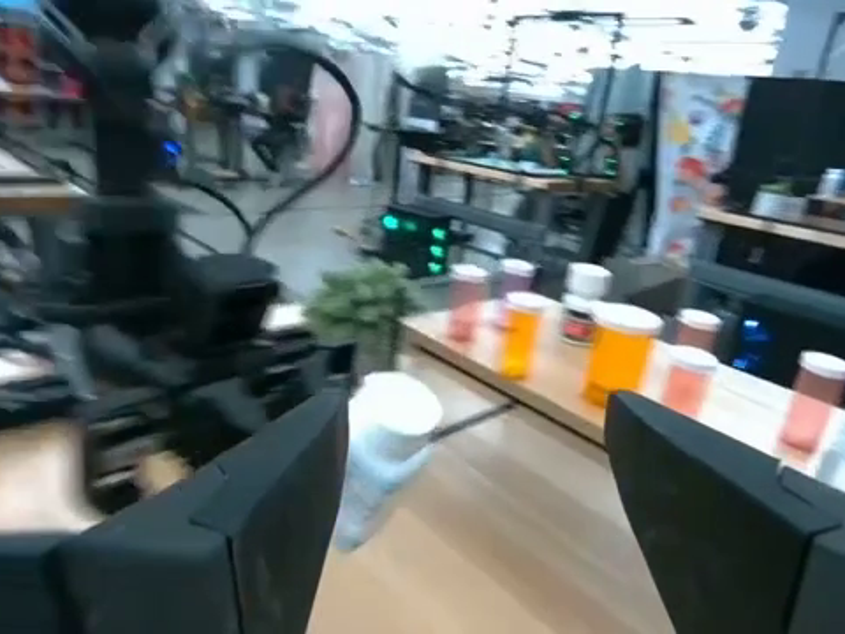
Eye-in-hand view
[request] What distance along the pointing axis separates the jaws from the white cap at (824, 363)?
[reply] roughly 0.240 meters
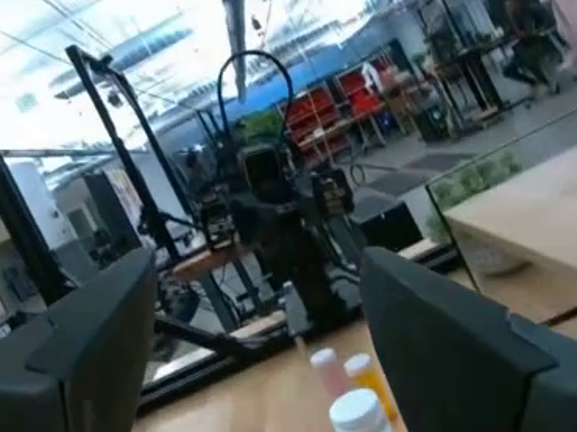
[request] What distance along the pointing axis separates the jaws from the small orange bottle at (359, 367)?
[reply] roughly 0.287 meters
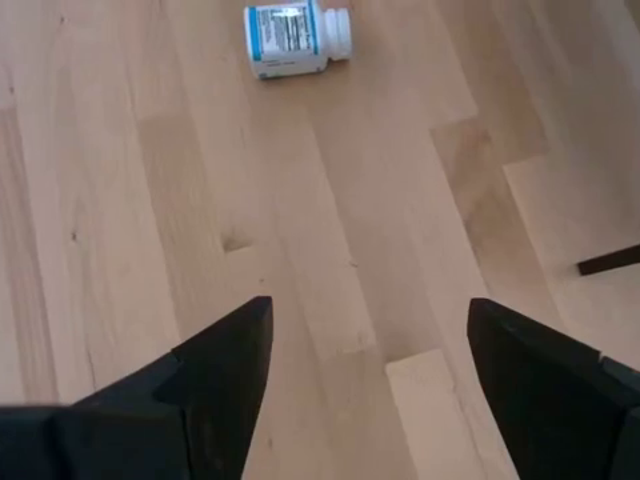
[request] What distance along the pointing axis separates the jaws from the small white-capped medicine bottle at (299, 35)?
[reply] roughly 0.278 meters
